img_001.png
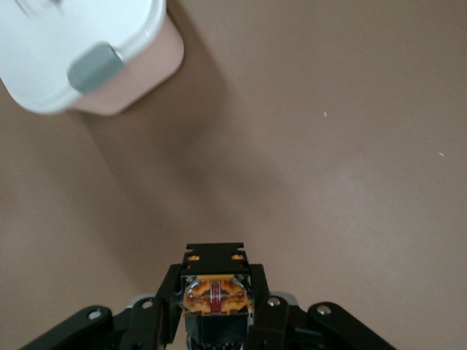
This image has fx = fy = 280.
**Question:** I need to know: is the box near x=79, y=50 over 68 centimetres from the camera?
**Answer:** no

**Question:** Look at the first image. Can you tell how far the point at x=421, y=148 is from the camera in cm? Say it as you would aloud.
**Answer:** forty centimetres

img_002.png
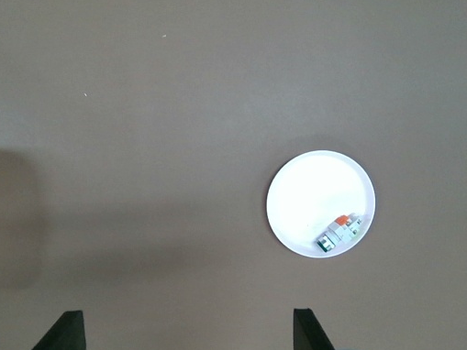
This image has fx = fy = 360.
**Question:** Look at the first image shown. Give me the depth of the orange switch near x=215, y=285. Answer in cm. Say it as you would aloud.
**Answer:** thirteen centimetres

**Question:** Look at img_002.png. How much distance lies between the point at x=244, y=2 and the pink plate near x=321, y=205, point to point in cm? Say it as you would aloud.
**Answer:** thirty-seven centimetres

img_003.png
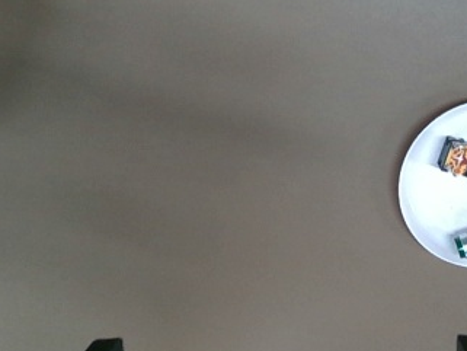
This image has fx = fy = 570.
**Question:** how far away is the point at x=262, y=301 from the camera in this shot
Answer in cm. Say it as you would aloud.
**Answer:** sixty-five centimetres

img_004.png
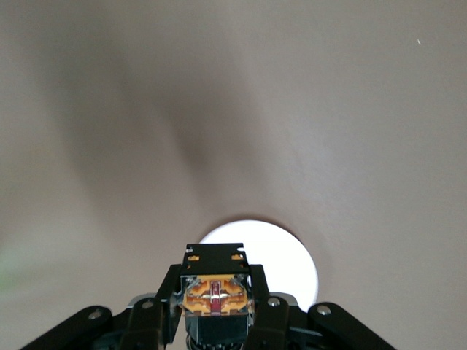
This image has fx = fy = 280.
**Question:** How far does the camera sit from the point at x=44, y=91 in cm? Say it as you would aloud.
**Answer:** forty-two centimetres

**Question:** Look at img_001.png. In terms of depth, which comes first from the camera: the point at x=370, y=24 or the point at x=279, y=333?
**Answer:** the point at x=279, y=333

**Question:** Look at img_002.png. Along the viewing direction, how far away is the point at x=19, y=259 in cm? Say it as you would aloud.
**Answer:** sixty-two centimetres

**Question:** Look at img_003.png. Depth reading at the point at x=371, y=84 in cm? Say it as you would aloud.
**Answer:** fifty-six centimetres

